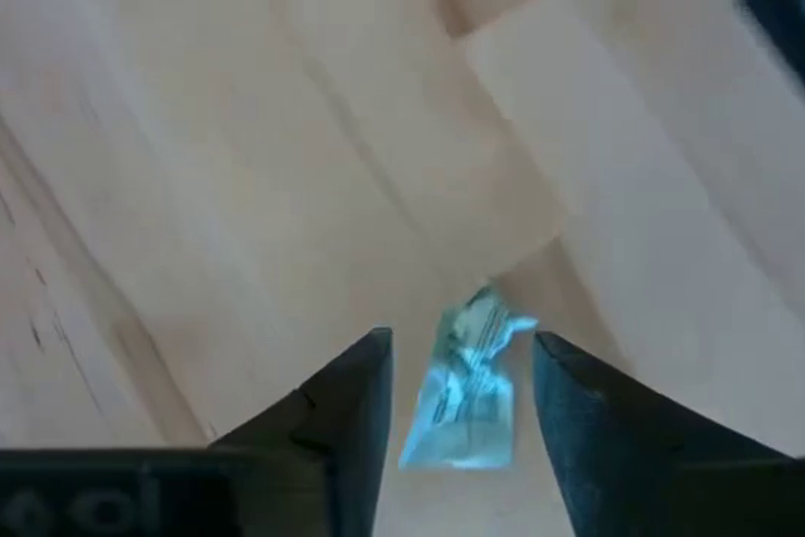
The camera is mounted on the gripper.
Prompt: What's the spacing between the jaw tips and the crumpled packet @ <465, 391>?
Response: 3.1 cm

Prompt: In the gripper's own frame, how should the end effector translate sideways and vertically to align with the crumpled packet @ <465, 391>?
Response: right: 0.1 cm, then down: 2.3 cm

